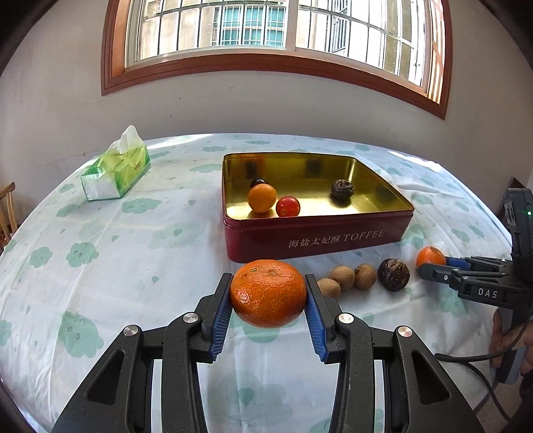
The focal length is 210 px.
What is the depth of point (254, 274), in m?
0.10
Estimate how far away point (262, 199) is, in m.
0.25
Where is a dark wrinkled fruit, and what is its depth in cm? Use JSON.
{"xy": [342, 190], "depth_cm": 29.7}
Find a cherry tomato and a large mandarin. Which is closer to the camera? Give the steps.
Cherry tomato: pixel (288, 205), depth ≈ 24.3 cm
Large mandarin: pixel (268, 299), depth ≈ 9.2 cm
Compare the depths: 9.2 < 24.3
Answer: large mandarin
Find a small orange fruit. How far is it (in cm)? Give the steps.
Position in the image: (262, 198)
Opposite edges: (252, 210), (271, 185)
Size in pixels = √((271 - 252)² + (210 - 185)²) = 31 px
Actual size ≈ 3.9 cm
Distance = focal length × actual size / size in pixels = 210 × 3.9 / 31 = 26.4 cm
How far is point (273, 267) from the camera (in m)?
0.11
